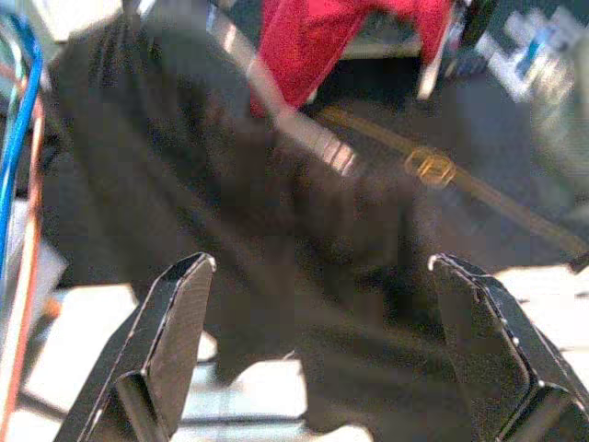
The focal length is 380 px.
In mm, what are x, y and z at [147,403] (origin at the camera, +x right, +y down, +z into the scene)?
(-28, 34, 70)

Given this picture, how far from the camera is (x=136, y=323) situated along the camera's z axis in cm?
7.8

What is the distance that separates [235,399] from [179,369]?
2.812 feet

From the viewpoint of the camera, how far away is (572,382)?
0.067 meters

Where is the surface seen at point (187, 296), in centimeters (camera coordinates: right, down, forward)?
(-2.6, 1.8, 8.9)

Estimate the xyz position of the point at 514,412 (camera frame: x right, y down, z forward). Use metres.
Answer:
(0.041, 0.036, 0.071)

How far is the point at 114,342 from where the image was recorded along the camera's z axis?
0.076m

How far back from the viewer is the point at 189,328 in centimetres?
8.8

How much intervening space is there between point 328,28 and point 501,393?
1.016 meters

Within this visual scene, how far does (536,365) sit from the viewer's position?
0.224ft

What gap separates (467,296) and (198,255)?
0.071 metres

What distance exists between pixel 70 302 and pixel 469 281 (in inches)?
40.71

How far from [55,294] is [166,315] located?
102.7 centimetres

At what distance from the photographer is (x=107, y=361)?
0.235 feet

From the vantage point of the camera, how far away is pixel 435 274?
11.8cm

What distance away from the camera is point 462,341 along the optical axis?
92 millimetres

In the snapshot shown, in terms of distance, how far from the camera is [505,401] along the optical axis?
74 millimetres
